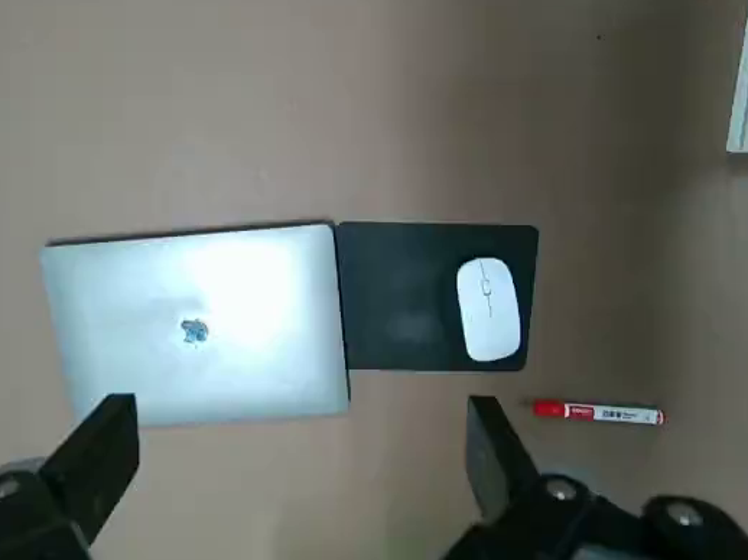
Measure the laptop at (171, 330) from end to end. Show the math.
Real size ≈ 30.4 cm
Edge pixels: (58, 339), (339, 318)
Size in the image = √((339 − 58)² + (339 − 318)²) = 282 px
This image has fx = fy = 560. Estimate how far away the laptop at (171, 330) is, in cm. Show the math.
Depth = focal length × real size ÷ size in the image = 560 × 30.4 ÷ 282 = 60.4 cm
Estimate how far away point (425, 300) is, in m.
0.591
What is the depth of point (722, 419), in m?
0.618
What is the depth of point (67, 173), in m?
0.569
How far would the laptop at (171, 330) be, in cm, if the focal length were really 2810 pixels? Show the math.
Depth = focal length × real size ÷ size in the image = 2810 × 30.4 ÷ 282 = 302.9 cm
